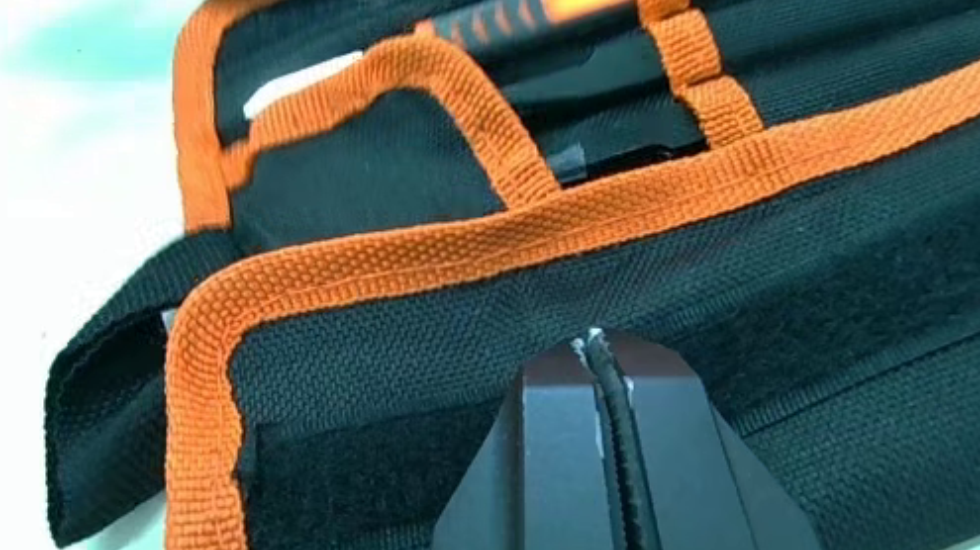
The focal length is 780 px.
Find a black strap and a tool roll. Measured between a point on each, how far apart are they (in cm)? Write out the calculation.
Black strap: at (103, 396), depth ≈ 12.2 cm
Tool roll: at (759, 105), depth ≈ 13.1 cm
Difference across the image ≈ 11.7 cm
Depth difference = 13.1 − 12.2 = 0.9 cm
Total distance = √(difference across the image² + depth difference²) = √(11.7² + 0.9²) = 11.7 cm
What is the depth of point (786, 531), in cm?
6.5
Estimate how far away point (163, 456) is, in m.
0.113
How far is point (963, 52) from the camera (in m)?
0.130
